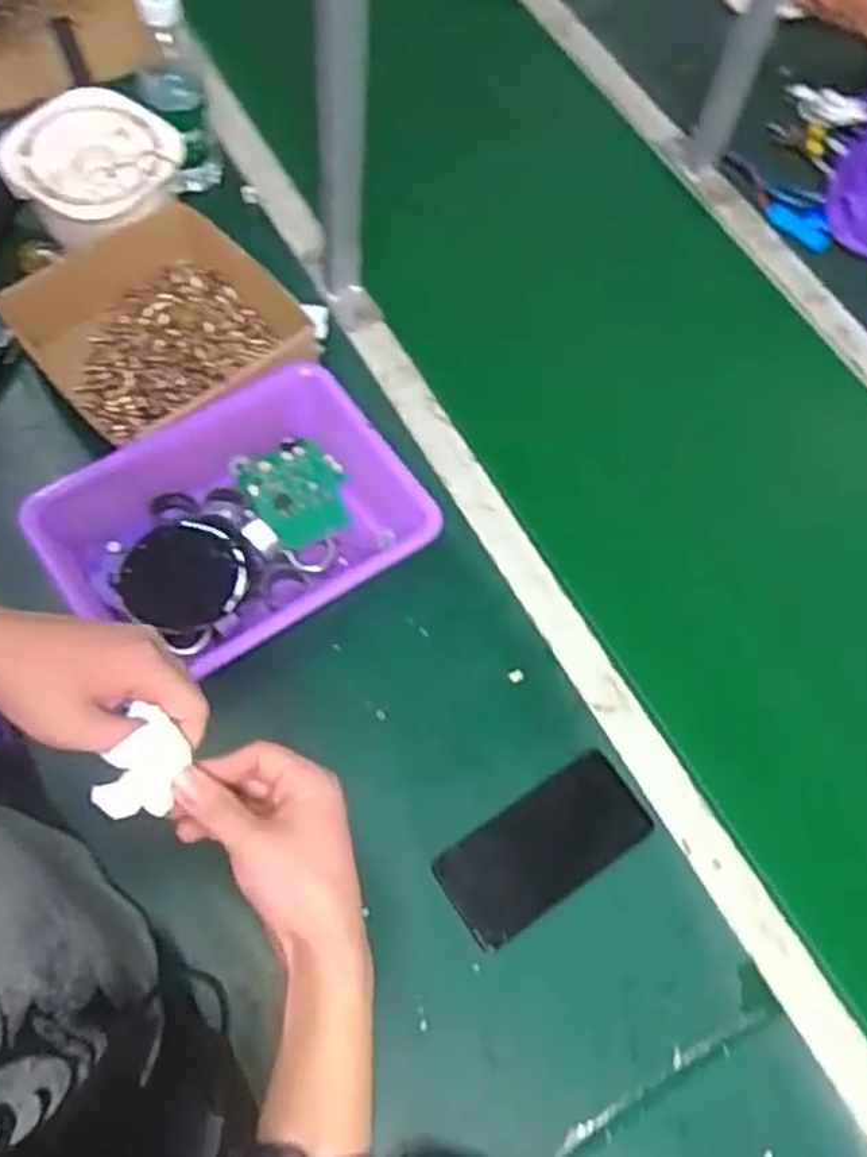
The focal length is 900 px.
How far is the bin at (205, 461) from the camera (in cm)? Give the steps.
Opposite edges: (69, 612), (378, 431)
Physical span across the line of sight ≈ 29.0 cm
Span in the image = √((378 − 69)² + (612 − 431)²) = 358 px
Depth = focal length × physical span ÷ span in the image = 900 × 29.0 ÷ 358 = 72.9 cm
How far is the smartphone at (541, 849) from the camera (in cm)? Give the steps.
Opposite edges: (454, 910), (628, 786)
Physical span across the line of sight ≈ 16.3 cm
Span in the image = √((628 − 454)² + (910 − 786)²) = 214 px
Depth = focal length × physical span ÷ span in the image = 900 × 16.3 ÷ 214 = 68.6 cm
